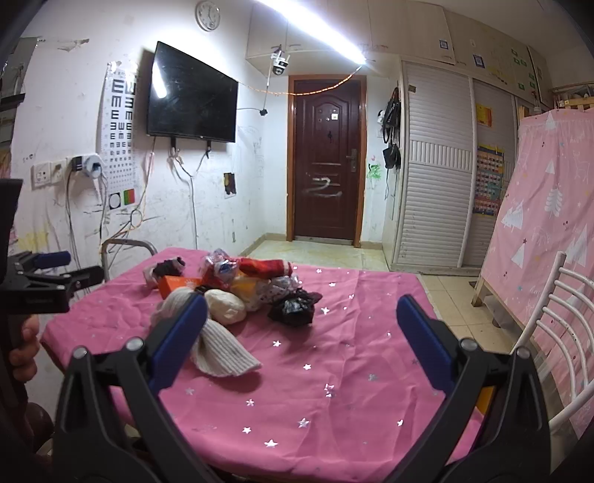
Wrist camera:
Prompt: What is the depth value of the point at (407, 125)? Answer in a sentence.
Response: From the viewpoint of this photo, the point at (407, 125) is 1.65 m away.

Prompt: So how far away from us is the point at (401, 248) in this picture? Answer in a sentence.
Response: The point at (401, 248) appears at a camera distance of 1.97 m.

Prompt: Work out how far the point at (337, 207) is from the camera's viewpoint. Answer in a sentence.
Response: The distance between the lens and the point at (337, 207) is 2.64 m.

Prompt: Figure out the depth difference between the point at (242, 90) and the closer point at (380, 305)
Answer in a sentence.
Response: How much farther the point at (242, 90) is than the point at (380, 305) from the camera: 1.48 m.

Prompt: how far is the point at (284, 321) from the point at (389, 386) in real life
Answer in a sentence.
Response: The Euclidean distance from the point at (389, 386) to the point at (284, 321) measures 0.15 m.

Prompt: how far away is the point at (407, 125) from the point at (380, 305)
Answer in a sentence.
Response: The direct distance between the point at (380, 305) and the point at (407, 125) works out to 1.86 m.

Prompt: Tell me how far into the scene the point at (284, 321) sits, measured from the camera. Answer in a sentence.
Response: In this image, the depth of the point at (284, 321) is roughly 0.27 m.

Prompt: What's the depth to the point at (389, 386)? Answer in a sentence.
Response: The distance from the camera to the point at (389, 386) comes out to 0.18 m.

